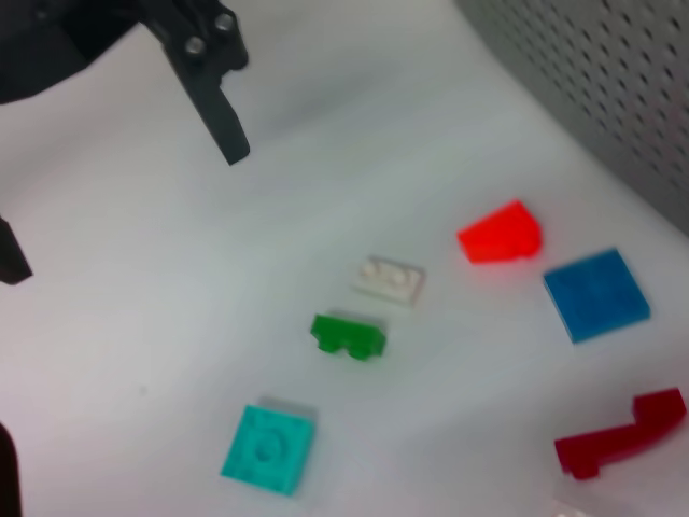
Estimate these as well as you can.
camera-to-pixel column 237, row 429 distance (centimetres) = 29.8
distance camera to pixel column 552, row 281 (centimetres) = 27.5
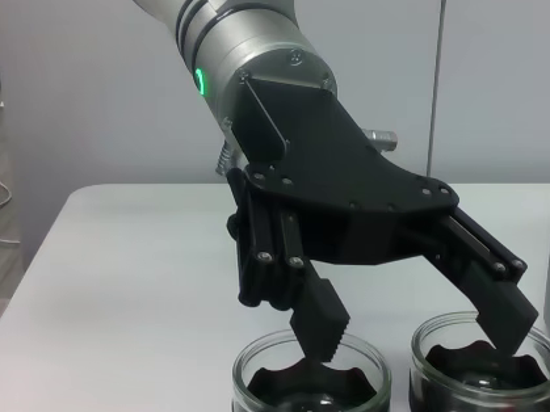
camera-to-pixel column 239, row 85 distance (centimetres) = 36.0
distance camera to pixel column 53, row 17 (centimetres) = 70.5
